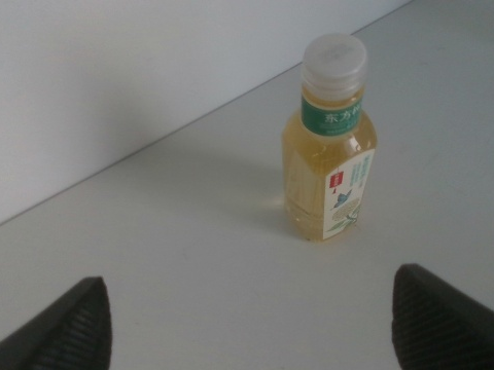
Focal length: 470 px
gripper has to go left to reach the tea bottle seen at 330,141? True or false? false
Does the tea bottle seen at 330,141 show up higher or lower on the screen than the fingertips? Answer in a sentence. The tea bottle seen at 330,141 is higher in the image.
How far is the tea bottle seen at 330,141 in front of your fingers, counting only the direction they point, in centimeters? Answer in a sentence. Counting only the direction the gripper points, the tea bottle seen at 330,141 is ahead of the jaw tips by 21.4 cm.
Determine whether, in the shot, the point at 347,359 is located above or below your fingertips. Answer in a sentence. In the shot, the point at 347,359 is below the fingertips.
